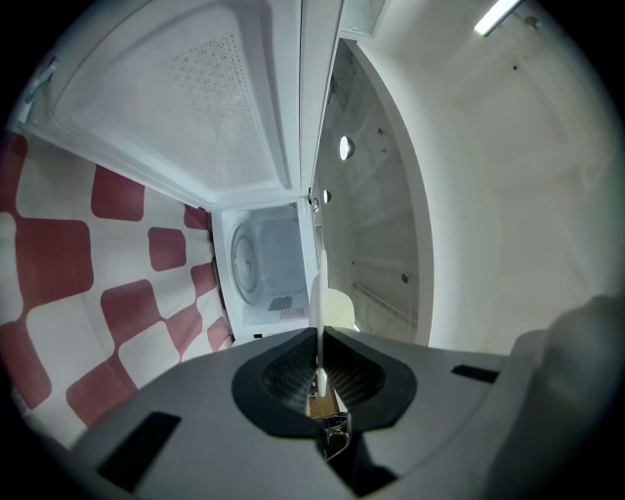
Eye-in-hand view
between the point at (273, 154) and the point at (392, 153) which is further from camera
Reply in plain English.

The more distant is the point at (392, 153).

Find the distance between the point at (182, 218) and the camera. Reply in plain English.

The depth is 22.1cm.

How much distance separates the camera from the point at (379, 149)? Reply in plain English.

It's 311.9cm away.

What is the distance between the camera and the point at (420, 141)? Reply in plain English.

The point at (420, 141) sits about 113.5cm away.

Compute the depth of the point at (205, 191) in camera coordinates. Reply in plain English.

Roughly 22.0cm from the viewpoint.

